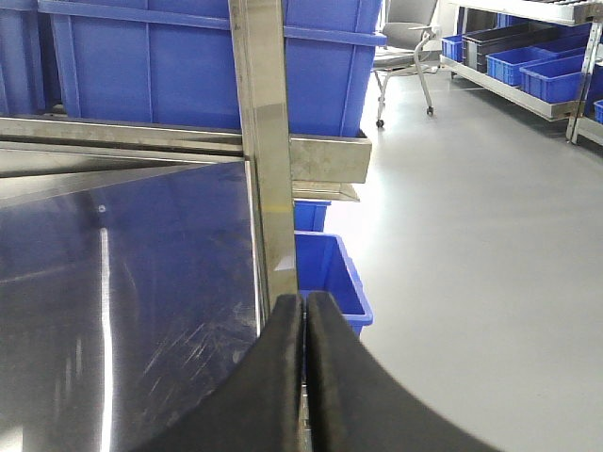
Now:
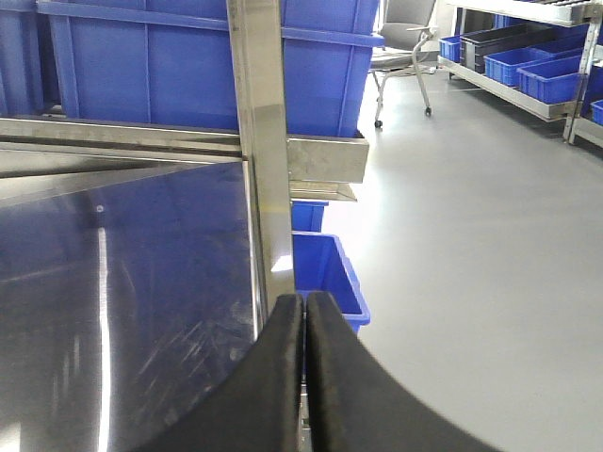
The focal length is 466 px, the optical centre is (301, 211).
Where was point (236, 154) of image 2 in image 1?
[238, 154]
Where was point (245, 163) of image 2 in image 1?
[247, 163]
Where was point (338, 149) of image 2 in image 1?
[341, 148]
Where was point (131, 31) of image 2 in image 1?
[133, 30]
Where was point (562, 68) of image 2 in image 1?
[565, 67]
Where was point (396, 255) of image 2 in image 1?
[398, 255]
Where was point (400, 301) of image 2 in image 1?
[403, 301]
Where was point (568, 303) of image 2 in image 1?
[571, 303]
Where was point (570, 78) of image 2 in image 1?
[573, 77]
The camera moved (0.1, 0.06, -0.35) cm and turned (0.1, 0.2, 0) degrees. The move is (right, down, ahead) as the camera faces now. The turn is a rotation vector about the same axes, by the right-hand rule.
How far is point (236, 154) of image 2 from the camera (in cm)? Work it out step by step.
Match in image 1: (238, 154)
Lens distortion: small
With the camera's turn undone = (238, 154) rotated by (-0.1, -0.2, 0) degrees = (236, 155)
Parallax in y = 155 - 154 = 1 px, too small to triangulate
Estimated depth ≈ 68.1 cm
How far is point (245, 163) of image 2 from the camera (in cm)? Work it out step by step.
Match in image 1: (247, 163)
Lens distortion: small
With the camera's turn undone = (247, 163) rotated by (-0.1, -0.2, 0) degrees = (245, 164)
Parallax in y = 164 - 163 = 1 px, too small to triangulate
Estimated depth ≈ 63.6 cm
